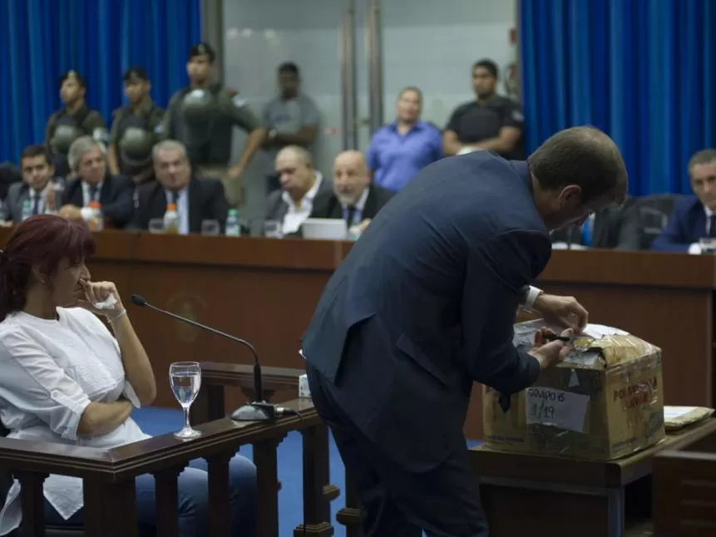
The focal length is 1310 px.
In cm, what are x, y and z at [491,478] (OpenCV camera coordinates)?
(26, 40, 250)

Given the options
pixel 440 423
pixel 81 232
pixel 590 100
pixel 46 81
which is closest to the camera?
pixel 440 423

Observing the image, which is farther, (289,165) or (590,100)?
(590,100)

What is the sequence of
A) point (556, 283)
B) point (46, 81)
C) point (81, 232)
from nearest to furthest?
point (81, 232)
point (556, 283)
point (46, 81)

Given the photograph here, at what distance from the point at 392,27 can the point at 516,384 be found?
650 cm

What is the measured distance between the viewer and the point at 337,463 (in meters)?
4.66

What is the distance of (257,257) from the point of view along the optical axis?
5.33m

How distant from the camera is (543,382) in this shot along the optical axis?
243 cm

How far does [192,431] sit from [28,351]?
1.30 feet

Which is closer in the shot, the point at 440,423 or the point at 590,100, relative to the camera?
the point at 440,423

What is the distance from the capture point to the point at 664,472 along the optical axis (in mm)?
2043

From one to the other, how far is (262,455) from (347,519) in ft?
1.28

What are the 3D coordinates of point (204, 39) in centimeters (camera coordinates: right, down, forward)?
(-104, -156, 889)

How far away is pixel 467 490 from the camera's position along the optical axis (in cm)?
222

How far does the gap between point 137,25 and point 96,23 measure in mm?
392

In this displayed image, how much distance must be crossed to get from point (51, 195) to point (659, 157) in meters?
3.39

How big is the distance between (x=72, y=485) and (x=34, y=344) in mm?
294

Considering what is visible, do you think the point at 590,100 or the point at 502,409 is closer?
the point at 502,409

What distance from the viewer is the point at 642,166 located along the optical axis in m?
7.52

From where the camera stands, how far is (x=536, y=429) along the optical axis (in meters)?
2.46

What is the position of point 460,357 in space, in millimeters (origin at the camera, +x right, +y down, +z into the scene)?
(172, 149, 2197)

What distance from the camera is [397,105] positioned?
7.69 meters

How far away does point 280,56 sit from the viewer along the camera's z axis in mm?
8846
